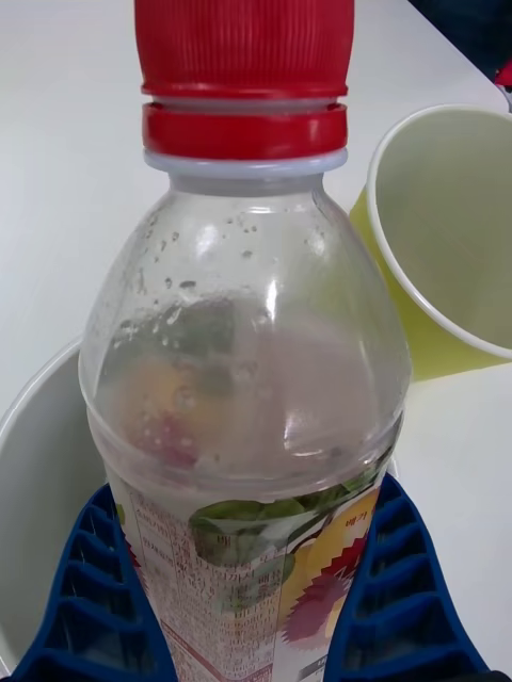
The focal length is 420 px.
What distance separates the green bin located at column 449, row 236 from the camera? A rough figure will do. It's 0.43 metres away.
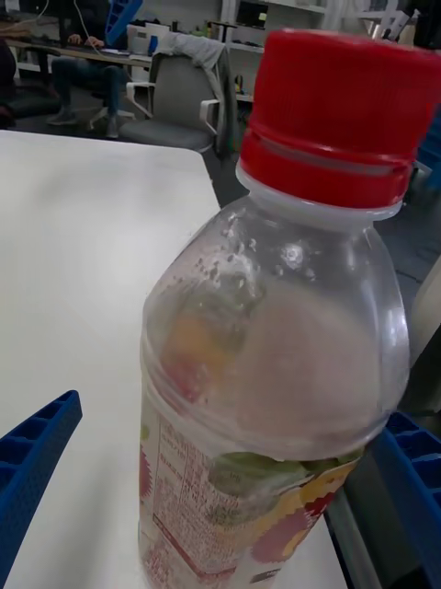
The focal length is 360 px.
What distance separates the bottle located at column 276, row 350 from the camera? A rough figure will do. It's 0.07 metres away.
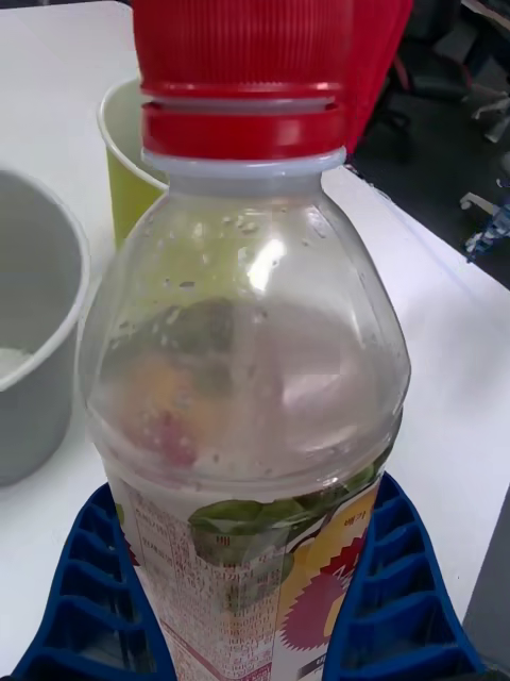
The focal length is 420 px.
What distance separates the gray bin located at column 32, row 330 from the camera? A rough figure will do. It's 0.42 metres away.
